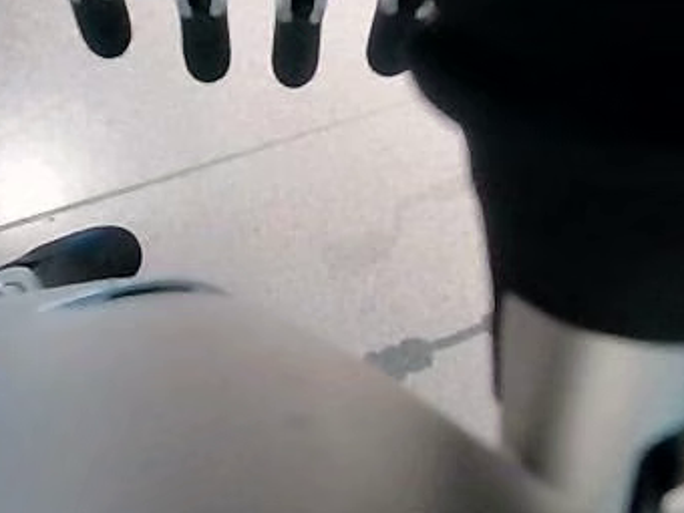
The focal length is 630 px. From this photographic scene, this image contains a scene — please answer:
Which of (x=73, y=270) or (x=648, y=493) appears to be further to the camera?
(x=73, y=270)

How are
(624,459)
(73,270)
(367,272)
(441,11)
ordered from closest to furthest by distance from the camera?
(441,11) < (624,459) < (73,270) < (367,272)

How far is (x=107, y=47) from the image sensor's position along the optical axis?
18.8cm

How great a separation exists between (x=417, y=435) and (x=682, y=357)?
0.231ft

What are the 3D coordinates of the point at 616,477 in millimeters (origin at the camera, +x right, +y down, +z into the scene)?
(41, 33, 99)

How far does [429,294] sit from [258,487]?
61.4 centimetres

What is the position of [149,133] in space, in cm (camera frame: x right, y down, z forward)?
(-20.1, -12.9, 64.5)

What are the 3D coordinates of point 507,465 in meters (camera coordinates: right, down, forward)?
(0.033, 0.042, 0.132)

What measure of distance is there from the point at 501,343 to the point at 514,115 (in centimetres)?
3.9

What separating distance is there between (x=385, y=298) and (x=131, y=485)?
1.928 feet

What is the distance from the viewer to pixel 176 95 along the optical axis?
2.173 feet

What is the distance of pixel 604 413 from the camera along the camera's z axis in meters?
0.092

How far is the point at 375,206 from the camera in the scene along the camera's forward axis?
0.727 m

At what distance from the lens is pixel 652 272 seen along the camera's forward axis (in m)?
0.077

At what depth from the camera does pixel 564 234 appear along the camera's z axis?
7.8 centimetres

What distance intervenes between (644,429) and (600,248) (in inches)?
1.25

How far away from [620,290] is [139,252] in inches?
23.03

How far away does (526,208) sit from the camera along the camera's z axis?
0.257 ft

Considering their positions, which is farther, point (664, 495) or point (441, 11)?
point (664, 495)

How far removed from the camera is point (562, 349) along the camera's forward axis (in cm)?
8.9

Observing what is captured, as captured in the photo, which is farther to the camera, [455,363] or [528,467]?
[455,363]

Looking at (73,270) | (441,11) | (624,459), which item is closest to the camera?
(441,11)

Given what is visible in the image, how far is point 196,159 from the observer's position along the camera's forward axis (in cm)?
65.8
